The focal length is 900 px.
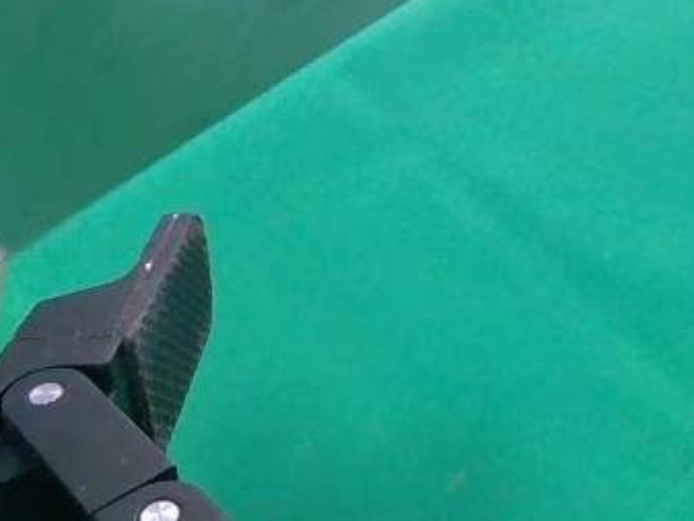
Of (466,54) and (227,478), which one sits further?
(466,54)

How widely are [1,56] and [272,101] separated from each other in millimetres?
173

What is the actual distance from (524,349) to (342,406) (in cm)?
10.3

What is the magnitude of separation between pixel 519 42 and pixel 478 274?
168 mm

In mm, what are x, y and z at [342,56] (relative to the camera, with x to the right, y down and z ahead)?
(-2, -130, 568)

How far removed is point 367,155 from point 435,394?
5.89 inches

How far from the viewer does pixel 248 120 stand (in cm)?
54.7

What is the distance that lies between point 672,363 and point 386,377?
0.158 meters

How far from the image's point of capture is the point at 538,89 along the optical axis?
0.556m

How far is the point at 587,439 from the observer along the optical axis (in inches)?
18.51

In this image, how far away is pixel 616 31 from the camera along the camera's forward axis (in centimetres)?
57.4

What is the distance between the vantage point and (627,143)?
1.769 ft

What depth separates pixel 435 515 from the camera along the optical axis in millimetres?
454

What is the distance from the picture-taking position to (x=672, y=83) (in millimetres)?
557

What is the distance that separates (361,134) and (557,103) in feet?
0.413

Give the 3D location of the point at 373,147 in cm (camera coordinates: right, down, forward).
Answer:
(1.7, -6.9, 53.9)

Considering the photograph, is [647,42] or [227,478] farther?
[647,42]

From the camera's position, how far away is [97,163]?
1.772ft

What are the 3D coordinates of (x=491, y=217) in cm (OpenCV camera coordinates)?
(8.5, -2.6, 52.1)

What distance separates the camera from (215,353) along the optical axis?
489 mm
